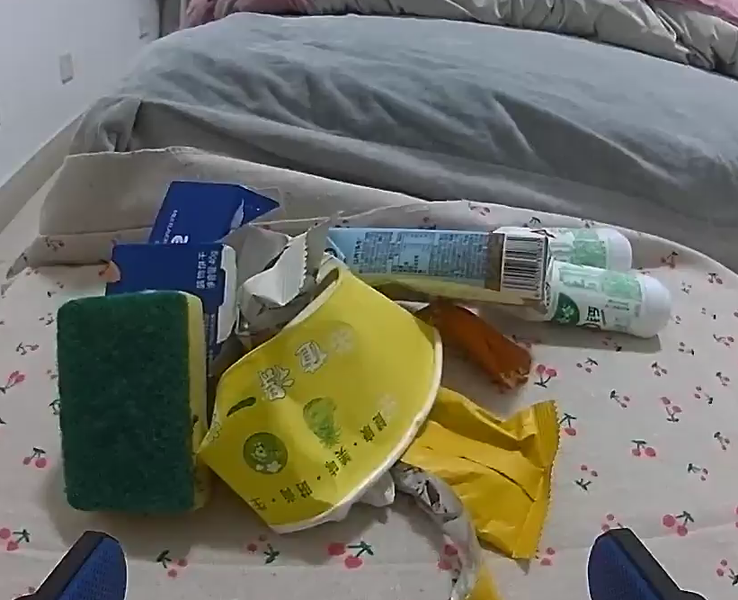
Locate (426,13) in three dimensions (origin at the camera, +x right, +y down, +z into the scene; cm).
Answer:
(11.4, -57.3, 99.4)

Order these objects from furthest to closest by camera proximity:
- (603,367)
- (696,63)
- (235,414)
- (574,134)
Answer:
(696,63) → (574,134) → (603,367) → (235,414)

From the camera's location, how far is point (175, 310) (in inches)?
8.01

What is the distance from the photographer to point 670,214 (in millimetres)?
407

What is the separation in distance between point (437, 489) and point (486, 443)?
0.137 feet

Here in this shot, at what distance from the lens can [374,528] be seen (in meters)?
0.213

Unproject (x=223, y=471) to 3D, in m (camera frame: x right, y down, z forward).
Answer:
(-0.056, 0.065, 0.199)

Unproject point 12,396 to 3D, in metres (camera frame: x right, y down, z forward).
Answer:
(-0.201, 0.048, 0.262)

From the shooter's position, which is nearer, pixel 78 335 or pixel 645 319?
pixel 78 335

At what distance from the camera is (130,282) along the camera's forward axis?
235 millimetres

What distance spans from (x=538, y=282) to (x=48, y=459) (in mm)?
254

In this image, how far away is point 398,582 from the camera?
0.193 meters

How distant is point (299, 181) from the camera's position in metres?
0.347

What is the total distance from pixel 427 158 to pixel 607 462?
0.763 feet

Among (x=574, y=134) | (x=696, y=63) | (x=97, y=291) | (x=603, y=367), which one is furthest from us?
(x=696, y=63)

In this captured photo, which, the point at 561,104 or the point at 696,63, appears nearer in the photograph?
the point at 561,104

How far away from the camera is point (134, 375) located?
0.651 ft

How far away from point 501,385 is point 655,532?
11.1cm

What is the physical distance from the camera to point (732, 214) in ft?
1.376

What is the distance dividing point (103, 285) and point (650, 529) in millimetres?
351

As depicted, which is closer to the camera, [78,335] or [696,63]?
[78,335]

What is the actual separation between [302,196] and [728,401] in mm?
292

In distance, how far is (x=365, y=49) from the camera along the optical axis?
1.518ft
